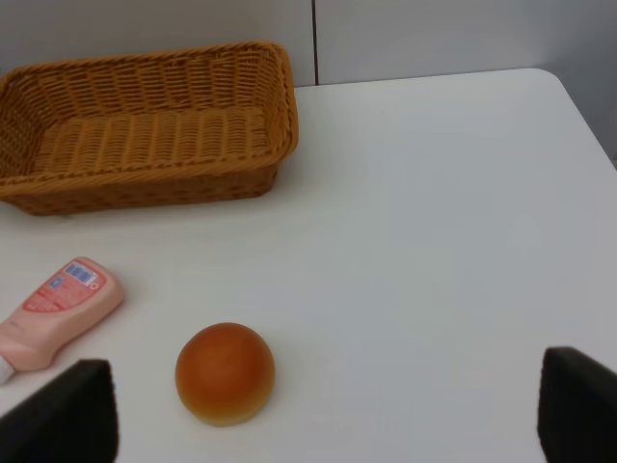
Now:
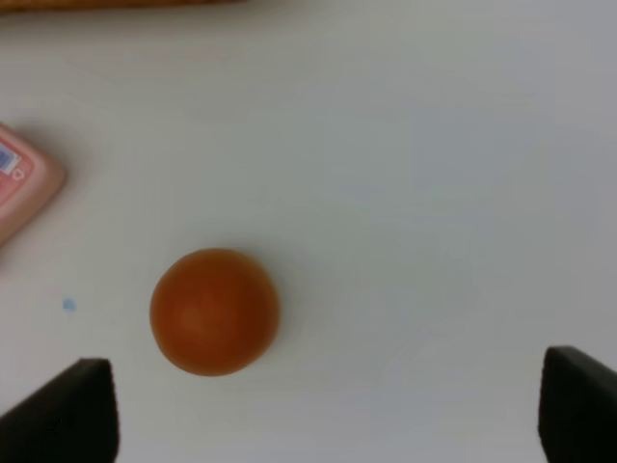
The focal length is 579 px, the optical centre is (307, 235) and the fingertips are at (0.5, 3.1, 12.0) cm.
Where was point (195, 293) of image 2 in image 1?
[211, 342]
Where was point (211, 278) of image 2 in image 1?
[224, 333]
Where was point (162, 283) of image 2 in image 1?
[187, 345]
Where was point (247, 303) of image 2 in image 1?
[250, 350]
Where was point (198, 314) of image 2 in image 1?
[214, 357]
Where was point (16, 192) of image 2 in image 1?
[91, 297]
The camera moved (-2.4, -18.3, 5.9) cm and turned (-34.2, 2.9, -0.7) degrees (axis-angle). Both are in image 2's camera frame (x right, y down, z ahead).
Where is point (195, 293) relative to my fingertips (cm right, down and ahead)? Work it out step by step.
In image 1: (211, 342)
Lens distortion: small
Corrected for the turn = (211, 342) rotated by (34.2, -2.9, 0.7) degrees = (172, -22)
Disparity in y = -22 - 293 = -315 px
Pixels from centre = -22 - 235 = -257 px
Depth = (focal length * move down - pixels from centre * move ahead) / disparity = (579 * (-18.3) - (-257) * 5.9) / (-315) = (-10595.7 - (-1516.3)) / (-315) = -9079.4 / (-315) = 28.8 cm
Right of the camera = (x - centre x) * depth / focal length = (195 - 307) * 28.8 / 579 = -5.6 cm
Down from the camera = (y - centre y) * depth / focal length = (293 - 235) * 28.8 / 579 = 2.9 cm
From the fingertips = (right, down, depth) - fingertips = (-5.6, 2.9, 28.8) - (0.5, 3.1, 12.0) = (-6.1, -0.2, 16.8) cm
Between the fingers? no
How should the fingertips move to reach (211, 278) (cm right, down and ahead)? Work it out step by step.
In image 1: (224, 333)
Lens distortion: small
Corrected for the turn = (224, 333) rotated by (34.2, -2.9, 0.7) degrees = (186, -32)
Disparity in y = -32 - 278 = -310 px
Pixels from centre = -32 - 235 = -267 px
Depth = (focal length * move down - pixels from centre * move ahead) / disparity = (579 * (-18.3) - (-267) * 5.9) / (-310) = (-10595.7 - (-1575.3)) / (-310) = -9020.4 / (-310) = 29.1 cm
Right of the camera = (x - centre x) * depth / focal length = (211 - 307) * 29.1 / 579 = -4.8 cm
Down from the camera = (y - centre y) * depth / focal length = (278 - 235) * 29.1 / 579 = 2.2 cm
From the fingertips = (right, down, depth) - fingertips = (-4.8, 2.2, 29.1) - (0.5, 3.1, 12.0) = (-5.3, -0.9, 17.1) cm
Between the fingers? no
